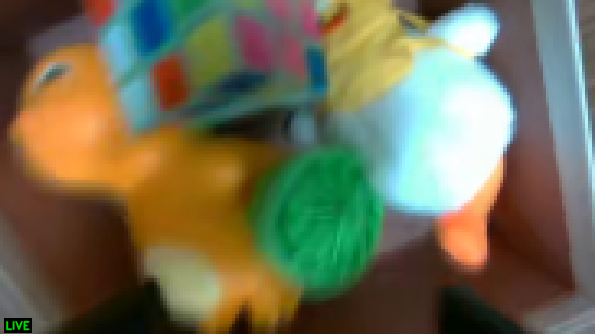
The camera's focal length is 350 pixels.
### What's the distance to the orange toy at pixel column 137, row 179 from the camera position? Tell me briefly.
142mm from the camera.

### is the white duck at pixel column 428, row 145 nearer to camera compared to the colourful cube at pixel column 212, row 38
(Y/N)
N

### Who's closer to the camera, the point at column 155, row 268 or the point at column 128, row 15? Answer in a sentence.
That would be the point at column 128, row 15.

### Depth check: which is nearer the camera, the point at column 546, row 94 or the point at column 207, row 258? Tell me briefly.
The point at column 546, row 94, it seems.

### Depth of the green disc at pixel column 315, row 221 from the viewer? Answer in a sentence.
That's 138mm.

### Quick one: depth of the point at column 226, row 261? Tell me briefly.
Maybe 145mm.

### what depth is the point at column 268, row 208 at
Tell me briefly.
Roughly 134mm.

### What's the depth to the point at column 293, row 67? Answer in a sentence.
The point at column 293, row 67 sits about 121mm away.

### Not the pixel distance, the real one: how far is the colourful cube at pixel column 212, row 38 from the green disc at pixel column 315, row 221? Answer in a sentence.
It comes to 76mm.

